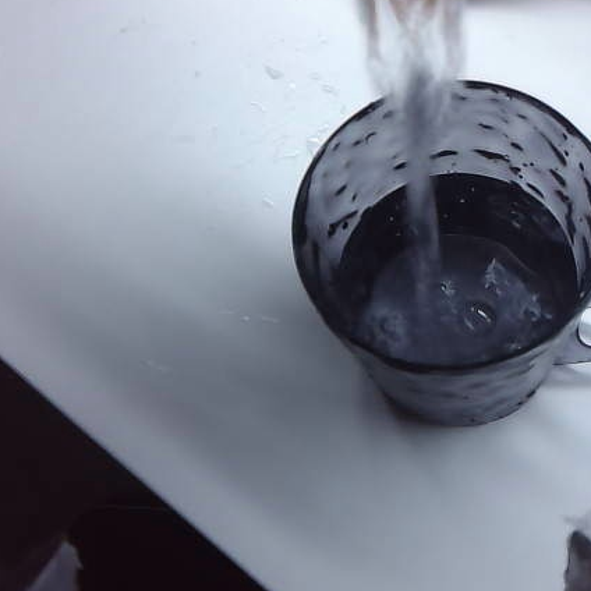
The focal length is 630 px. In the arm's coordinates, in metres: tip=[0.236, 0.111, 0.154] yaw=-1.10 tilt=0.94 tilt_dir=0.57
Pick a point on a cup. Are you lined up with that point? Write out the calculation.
Cup: pixel (505, 137)
Going straight down, the gripper lands at: (409, 543)
Offset right in the picture ≈ 0.034 m
Offset up in the picture ≈ 0.105 m
Picture right, in the arm's axes = (cos(yaw), sin(yaw)) = (cos(-1.10), sin(-1.10)) = (0.454, -0.891)
Picture up, in the arm's axes = (-sin(yaw), cos(yaw)) = (0.891, 0.454)
Move = offset right · picture right + offset up · picture up = 0.034 · (0.454, -0.891) + 0.105 · (0.891, 0.454) = (0.109, 0.017) m
Goal = tip + move = (0.236, 0.111) + (0.109, 0.017) = (0.345, 0.128) m
Length of the move = √(0.109² + 0.017²) = 0.110 m
Lined up (within 0.02 m)? 0.110 ≥ 0.02, so no
